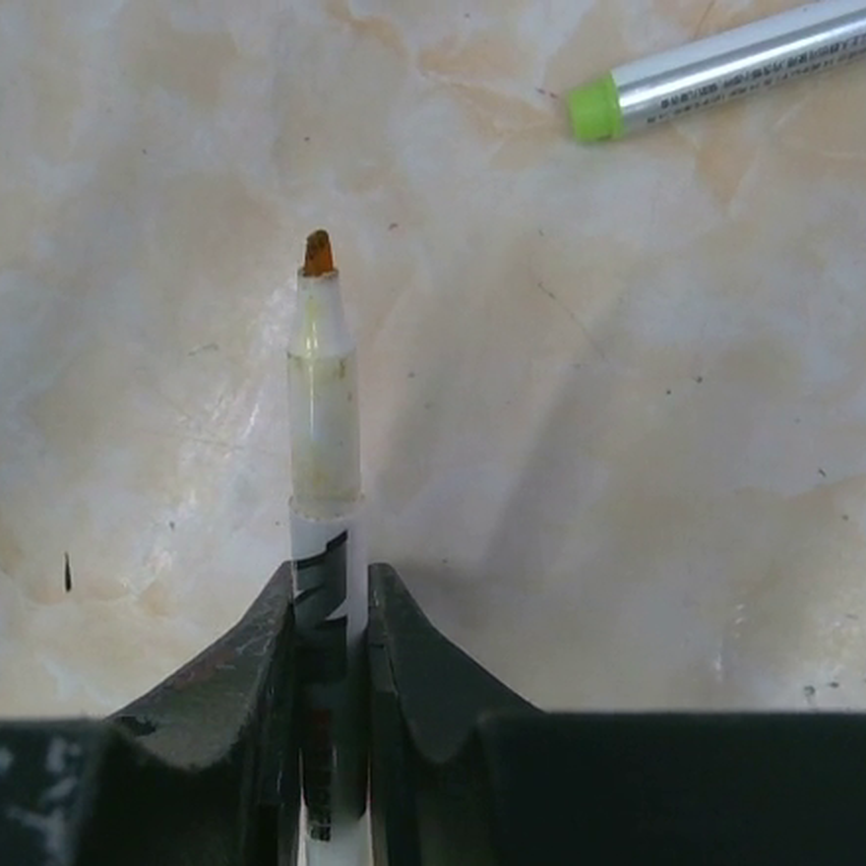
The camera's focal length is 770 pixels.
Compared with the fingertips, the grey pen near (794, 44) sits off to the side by 7.3 cm right.
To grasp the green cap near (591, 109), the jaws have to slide right.
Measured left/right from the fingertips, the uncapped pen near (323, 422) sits 0.1 cm left.
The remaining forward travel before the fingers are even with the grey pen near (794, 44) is 5.0 cm.
